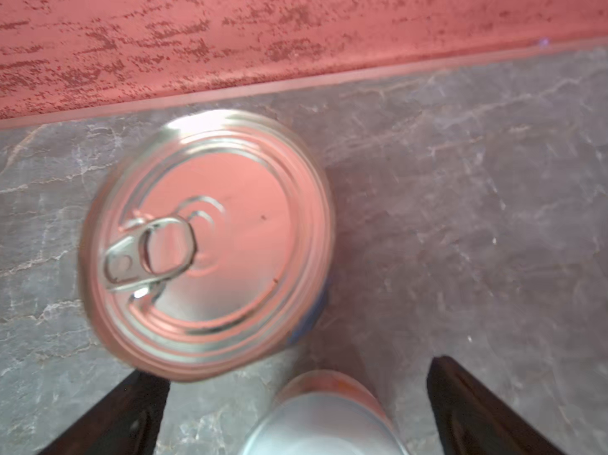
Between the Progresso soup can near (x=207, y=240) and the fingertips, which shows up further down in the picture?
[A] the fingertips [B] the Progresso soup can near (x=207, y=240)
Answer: A
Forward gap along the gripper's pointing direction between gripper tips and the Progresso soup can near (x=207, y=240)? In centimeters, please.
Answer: 1.7 cm
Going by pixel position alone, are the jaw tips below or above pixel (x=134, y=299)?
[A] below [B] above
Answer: A
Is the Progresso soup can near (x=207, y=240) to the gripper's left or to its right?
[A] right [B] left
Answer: B
